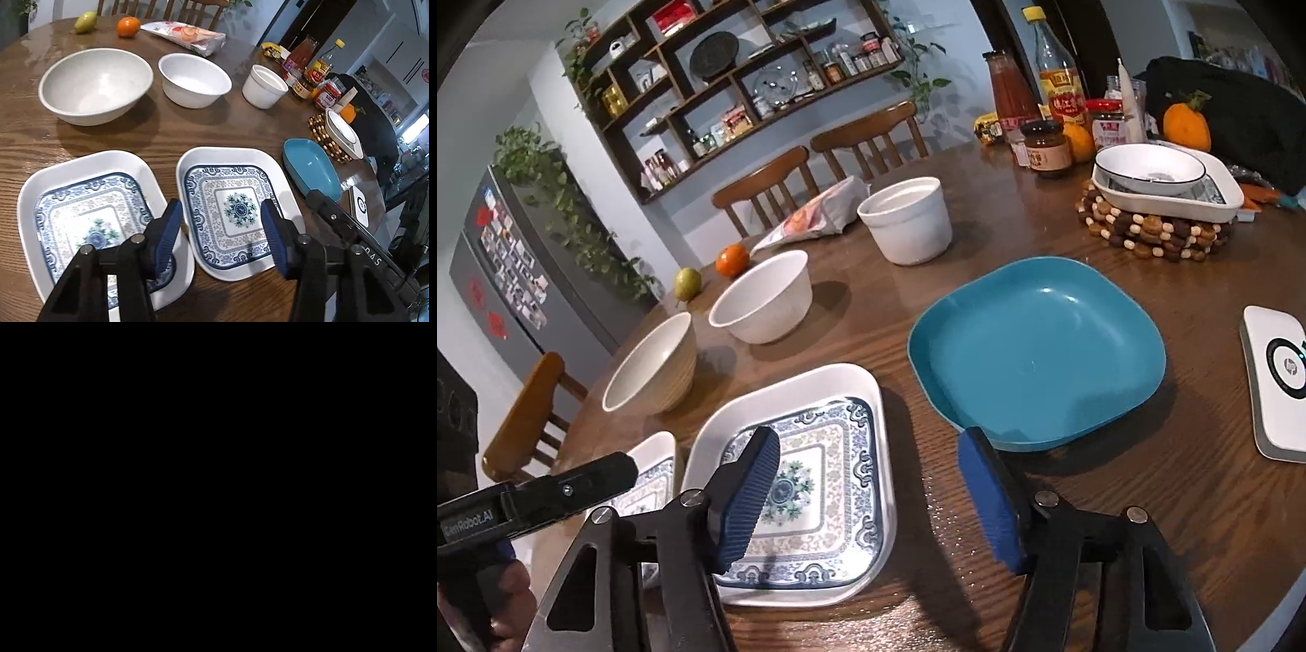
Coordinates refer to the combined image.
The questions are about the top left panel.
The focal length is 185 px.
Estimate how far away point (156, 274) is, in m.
0.064
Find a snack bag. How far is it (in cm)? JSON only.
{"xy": [187, 35], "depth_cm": 36.1}
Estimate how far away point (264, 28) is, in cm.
137.5
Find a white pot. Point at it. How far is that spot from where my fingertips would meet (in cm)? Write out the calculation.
Where the fingertips would meet: at (224, 205), depth ≈ 13.1 cm
White pot: at (263, 85), depth ≈ 31.4 cm
Ahead = object depth − fingertip depth = 31.4 − 13.1 = 18.3 cm
Right of the fingertips ≈ 7.1 cm
Down from the fingertips ≈ -16.2 cm
Total distance = √(ahead² + right² + down²) = √(18.3² + 7.1² + (-16.2)²) = 25.5 cm
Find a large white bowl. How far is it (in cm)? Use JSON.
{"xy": [94, 83], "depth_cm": 19.3}
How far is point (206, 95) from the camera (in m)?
0.232
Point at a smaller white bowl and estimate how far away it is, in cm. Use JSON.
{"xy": [194, 80], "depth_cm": 30.1}
